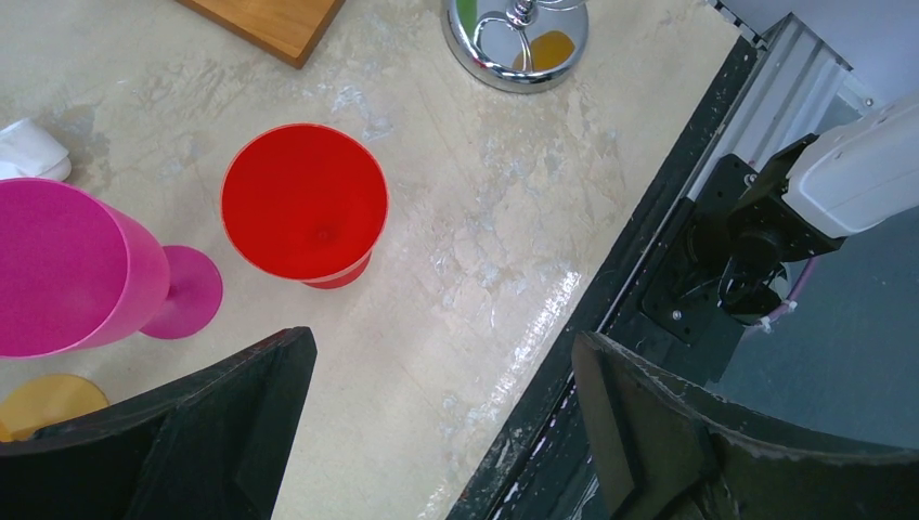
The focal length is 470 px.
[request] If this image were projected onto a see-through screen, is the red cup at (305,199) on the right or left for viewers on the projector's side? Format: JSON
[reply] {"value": "left"}
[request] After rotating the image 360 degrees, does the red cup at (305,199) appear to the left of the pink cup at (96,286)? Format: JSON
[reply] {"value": "no"}
